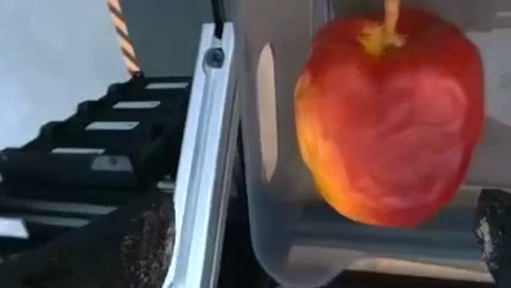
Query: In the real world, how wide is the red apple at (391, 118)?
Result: about 0.071 metres
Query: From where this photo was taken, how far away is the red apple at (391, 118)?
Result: about 0.134 metres
